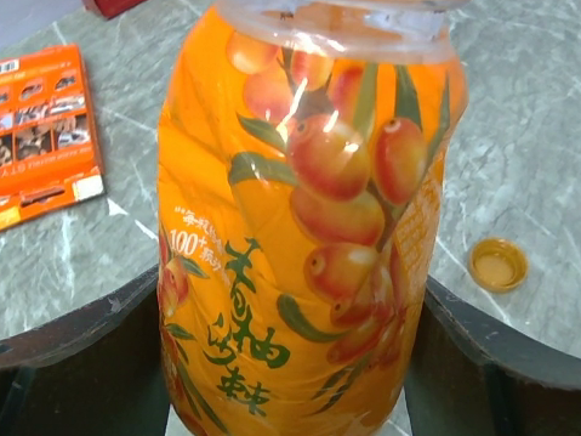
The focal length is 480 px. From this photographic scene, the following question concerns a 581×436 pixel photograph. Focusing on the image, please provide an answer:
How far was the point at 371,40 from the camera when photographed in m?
0.07

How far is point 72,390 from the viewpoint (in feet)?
0.25

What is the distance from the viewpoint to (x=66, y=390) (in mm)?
75

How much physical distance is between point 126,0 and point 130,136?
0.22 meters

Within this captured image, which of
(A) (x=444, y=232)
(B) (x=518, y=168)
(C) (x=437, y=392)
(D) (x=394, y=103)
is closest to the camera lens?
(D) (x=394, y=103)

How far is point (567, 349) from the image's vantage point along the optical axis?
12.07 inches

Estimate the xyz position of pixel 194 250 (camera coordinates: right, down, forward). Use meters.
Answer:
(-0.016, 0.006, 0.083)

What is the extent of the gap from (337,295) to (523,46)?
0.52 metres

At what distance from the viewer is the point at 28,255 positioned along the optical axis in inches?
15.00

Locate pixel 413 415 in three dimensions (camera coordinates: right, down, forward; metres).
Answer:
(0.031, 0.051, 0.120)

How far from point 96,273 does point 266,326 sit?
12.66 inches

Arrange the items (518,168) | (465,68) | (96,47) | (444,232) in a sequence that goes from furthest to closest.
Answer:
(96,47), (465,68), (518,168), (444,232)

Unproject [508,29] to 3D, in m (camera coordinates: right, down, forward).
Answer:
(0.242, -0.208, 0.509)

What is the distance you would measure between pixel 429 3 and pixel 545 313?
314 mm

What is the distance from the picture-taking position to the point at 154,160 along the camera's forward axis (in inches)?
16.94

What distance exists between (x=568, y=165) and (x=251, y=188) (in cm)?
40.7

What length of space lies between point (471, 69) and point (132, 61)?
0.36 metres

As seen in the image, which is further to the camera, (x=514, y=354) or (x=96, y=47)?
(x=96, y=47)

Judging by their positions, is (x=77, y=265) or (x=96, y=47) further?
(x=96, y=47)

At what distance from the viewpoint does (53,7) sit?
1.904ft

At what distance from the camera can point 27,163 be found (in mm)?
404

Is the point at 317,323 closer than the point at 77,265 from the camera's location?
Yes

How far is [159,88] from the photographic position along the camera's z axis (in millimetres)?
488
